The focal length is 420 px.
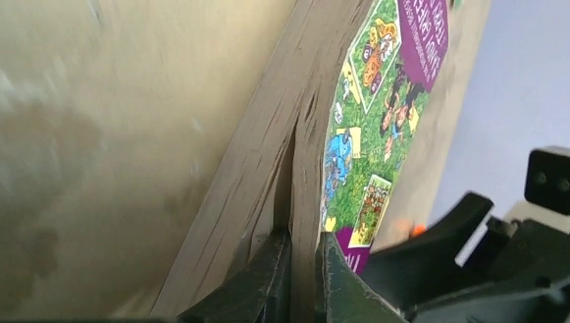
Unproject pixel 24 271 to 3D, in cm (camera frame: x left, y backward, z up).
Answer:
(5.5, -9.5, -2.3)

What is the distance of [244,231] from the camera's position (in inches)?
5.14

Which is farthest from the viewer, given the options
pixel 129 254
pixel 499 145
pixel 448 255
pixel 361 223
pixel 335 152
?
pixel 499 145

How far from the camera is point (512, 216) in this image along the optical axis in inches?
11.65

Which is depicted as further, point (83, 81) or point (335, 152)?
point (335, 152)

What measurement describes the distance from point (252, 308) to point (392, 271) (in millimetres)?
199

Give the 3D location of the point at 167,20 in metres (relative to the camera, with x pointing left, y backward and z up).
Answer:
(0.028, -0.104, 0.034)

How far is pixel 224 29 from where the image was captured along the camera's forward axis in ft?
0.396

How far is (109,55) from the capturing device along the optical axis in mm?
94

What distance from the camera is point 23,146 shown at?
8.6cm

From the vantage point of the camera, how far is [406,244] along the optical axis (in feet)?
0.861

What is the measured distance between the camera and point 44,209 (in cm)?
9.4

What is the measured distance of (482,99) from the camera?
541 millimetres

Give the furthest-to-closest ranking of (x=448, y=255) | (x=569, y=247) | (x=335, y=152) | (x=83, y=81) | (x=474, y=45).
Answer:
(x=474, y=45), (x=448, y=255), (x=569, y=247), (x=335, y=152), (x=83, y=81)

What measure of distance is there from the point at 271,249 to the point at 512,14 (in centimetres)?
51.6

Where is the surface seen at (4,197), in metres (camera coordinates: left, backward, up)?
(0.053, -0.086, -0.007)

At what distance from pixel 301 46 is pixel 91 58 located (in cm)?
6.8

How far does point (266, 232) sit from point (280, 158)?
0.90 inches

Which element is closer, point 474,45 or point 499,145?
point 474,45

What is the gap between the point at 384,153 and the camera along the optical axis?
201mm

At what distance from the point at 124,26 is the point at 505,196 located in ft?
1.895

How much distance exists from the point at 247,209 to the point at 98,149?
0.155 feet

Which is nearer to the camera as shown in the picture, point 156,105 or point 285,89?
point 156,105
